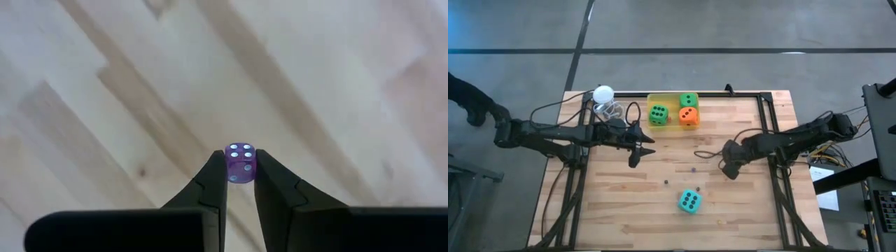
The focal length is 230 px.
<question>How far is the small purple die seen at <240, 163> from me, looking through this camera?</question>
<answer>96 mm</answer>
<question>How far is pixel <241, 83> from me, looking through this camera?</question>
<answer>154 mm</answer>
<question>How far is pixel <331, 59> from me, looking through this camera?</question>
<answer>151 mm</answer>
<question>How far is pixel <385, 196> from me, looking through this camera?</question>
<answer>164 mm</answer>
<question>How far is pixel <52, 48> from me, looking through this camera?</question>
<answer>154 mm</answer>
